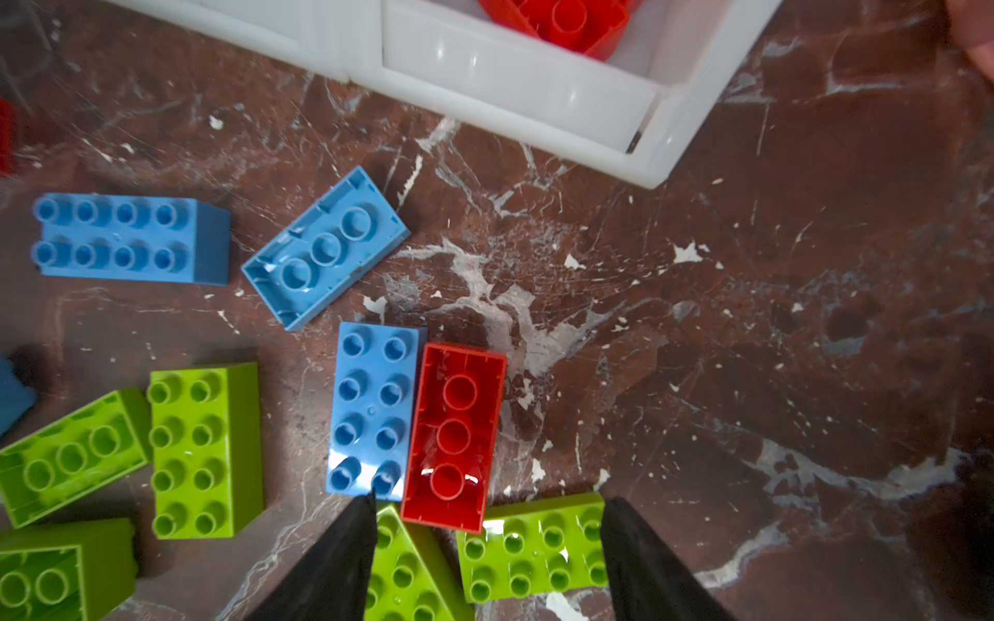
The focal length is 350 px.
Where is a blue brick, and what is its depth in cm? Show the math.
Location: (370, 409)
Edges: (333, 406), (412, 415)
Size in pixels = sqrt((412 - 333)^2 + (415 - 406)^2) = 80 px
True size ≈ 3.2 cm
Depth = focal length * true size / size in pixels = 350 * 3.2 / 80 = 14.0 cm
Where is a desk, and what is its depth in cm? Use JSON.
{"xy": [754, 322], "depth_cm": 15.2}
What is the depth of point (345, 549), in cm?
7.3
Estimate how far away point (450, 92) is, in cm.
12.2
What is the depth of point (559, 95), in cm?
11.5
